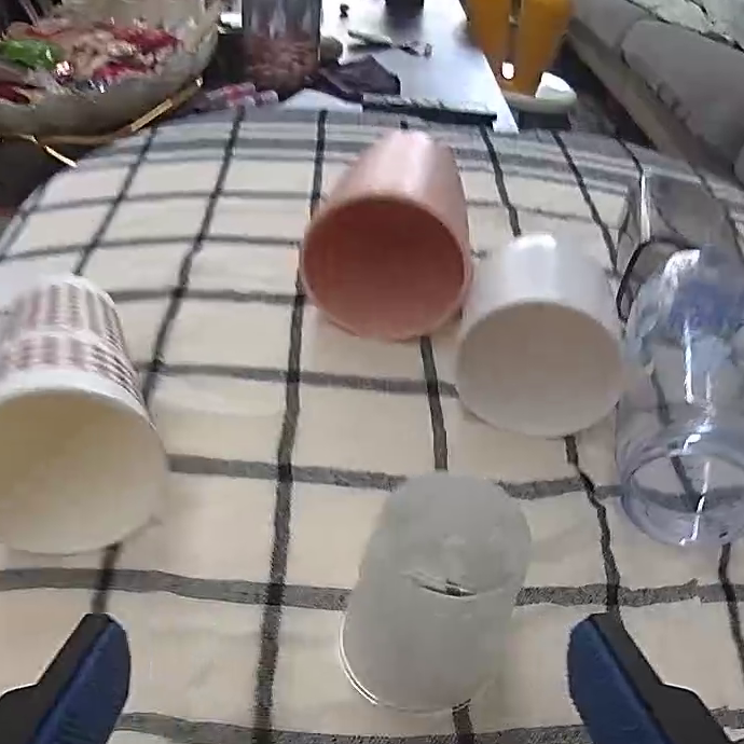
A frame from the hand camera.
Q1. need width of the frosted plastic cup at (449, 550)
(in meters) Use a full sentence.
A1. Edge to edge, the frosted plastic cup at (449, 550) spans 0.039 meters.

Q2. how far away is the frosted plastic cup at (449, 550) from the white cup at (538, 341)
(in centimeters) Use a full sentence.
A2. The white cup at (538, 341) and the frosted plastic cup at (449, 550) are 11.0 centimeters apart.

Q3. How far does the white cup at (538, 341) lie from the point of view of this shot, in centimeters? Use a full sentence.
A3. Relative to the camera, the white cup at (538, 341) sits at a depth of 23.3 centimeters.

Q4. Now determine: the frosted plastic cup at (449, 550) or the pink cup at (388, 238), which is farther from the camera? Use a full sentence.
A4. Of the frosted plastic cup at (449, 550) and the pink cup at (388, 238), the one sitting further away is the pink cup.

